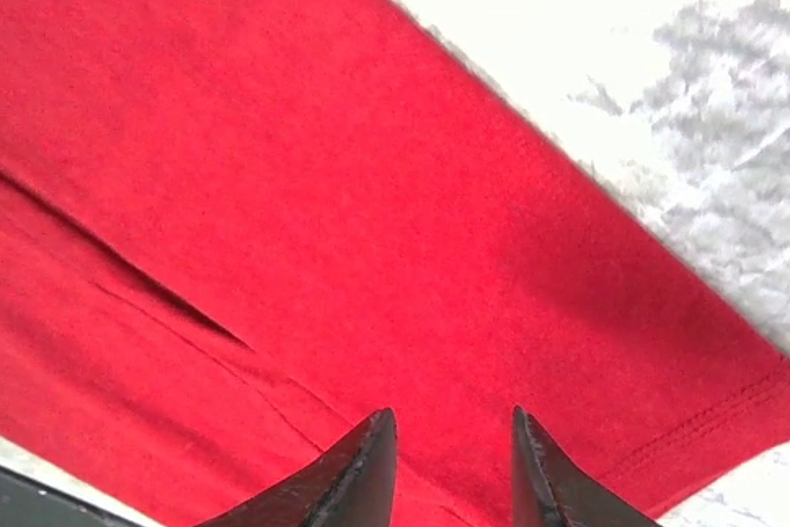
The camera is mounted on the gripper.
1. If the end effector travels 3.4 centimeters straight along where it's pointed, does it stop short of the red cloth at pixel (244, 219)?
yes
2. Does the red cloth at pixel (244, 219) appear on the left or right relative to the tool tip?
left
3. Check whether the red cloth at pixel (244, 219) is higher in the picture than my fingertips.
yes
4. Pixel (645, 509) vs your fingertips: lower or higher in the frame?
lower
